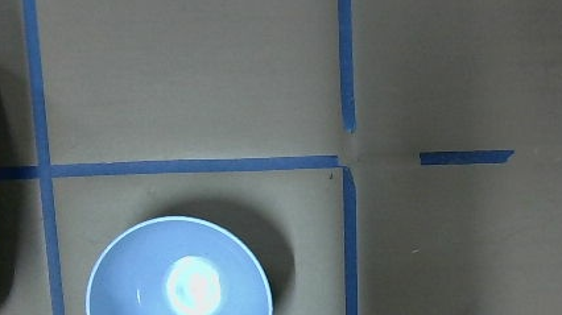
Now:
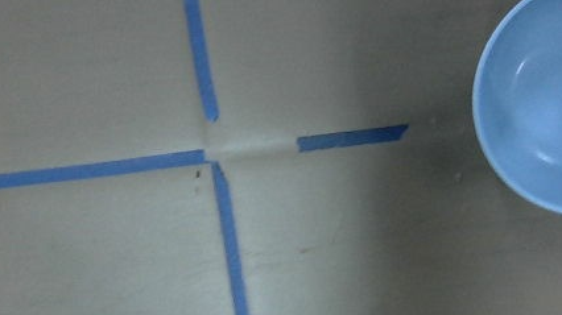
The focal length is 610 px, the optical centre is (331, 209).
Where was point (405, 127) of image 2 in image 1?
[511, 152]
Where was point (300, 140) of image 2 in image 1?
[422, 155]
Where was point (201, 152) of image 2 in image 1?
[335, 157]
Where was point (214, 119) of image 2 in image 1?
[351, 130]
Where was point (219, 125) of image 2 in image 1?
[355, 136]
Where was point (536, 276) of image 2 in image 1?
out of view
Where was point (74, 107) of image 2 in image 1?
[228, 108]
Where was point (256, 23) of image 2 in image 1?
[397, 53]
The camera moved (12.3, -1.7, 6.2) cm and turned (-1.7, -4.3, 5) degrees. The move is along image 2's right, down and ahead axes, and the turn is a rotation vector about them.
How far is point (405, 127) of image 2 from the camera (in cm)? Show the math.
Same point in image 1: (511, 152)
Lens distortion: small
Corrected for the turn = (511, 152) rotated by (1.7, 4.3, -5) degrees = (556, 114)
Disparity in x = 556 - 405 = 151 px
Pixels from centre = 556 - 331 = 225 px
Depth = (focal length · move right - pixels from centre · move ahead) / disparity = (610 · 12.3 - 225 · 6.2) / 151 = (7503 - 1395) / 151 = 6108 / 151 = 40.5 cm
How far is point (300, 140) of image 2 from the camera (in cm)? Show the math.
Same point in image 1: (422, 155)
Lens distortion: small
Corrected for the turn = (422, 155) rotated by (1.7, 4.3, -5) degrees = (464, 126)
Disparity in x = 464 - 300 = 164 px
Pixels from centre = 464 - 331 = 133 px
Depth = (focal length · move right - pixels from centre · move ahead) / disparity = (610 · 12.3 - 133 · 6.2) / 164 = (7503 - 824.6) / 164 = 6678.4 / 164 = 40.7 cm
